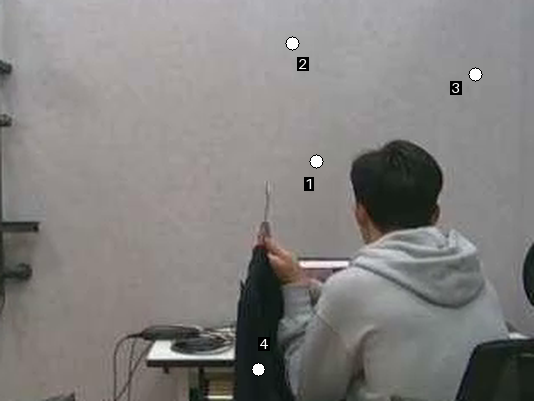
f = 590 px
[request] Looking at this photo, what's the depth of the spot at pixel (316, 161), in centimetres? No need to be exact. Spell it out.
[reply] Two hundred twenty-five centimetres.
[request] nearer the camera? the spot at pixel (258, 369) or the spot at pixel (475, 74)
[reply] The spot at pixel (258, 369).
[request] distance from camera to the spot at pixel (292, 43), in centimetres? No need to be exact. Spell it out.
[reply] Two hundred twenty-five centimetres.
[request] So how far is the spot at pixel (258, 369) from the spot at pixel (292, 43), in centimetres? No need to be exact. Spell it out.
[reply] One hundred thirty-three centimetres.
